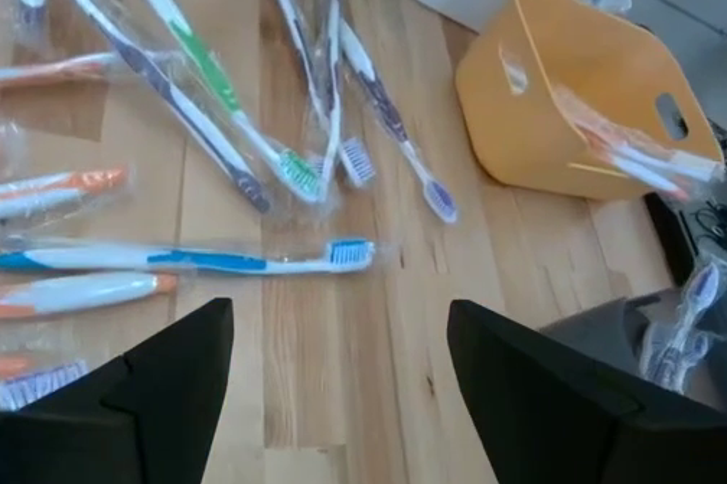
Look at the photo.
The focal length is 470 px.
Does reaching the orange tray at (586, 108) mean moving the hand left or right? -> Right.
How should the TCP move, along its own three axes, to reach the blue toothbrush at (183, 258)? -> 0.065 meters to the left, then 0.033 meters down, then 0.111 meters forward.
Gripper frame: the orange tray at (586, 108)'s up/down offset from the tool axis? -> 0.023 meters up.
